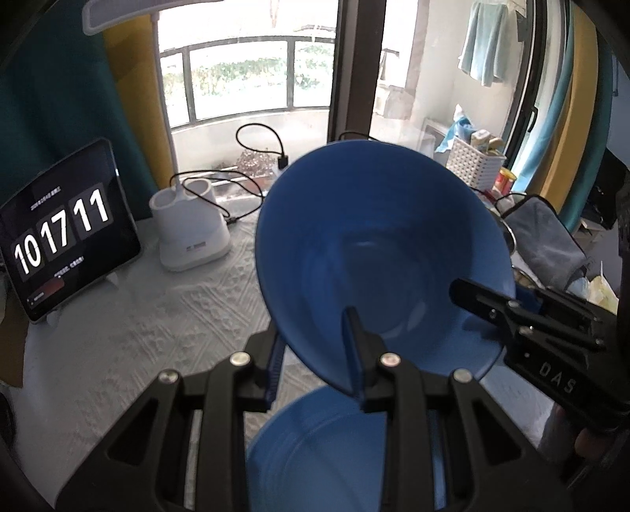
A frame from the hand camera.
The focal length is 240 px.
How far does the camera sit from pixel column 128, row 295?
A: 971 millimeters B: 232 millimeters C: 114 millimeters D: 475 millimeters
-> B
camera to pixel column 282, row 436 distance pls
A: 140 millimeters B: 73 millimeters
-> A
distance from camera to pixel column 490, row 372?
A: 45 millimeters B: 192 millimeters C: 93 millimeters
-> B
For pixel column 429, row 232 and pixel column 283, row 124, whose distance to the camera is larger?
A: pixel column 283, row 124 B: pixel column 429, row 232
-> A
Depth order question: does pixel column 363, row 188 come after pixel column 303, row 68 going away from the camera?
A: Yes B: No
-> B
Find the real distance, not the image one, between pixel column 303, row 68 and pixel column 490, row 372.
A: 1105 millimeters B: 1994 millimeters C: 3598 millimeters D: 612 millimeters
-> B
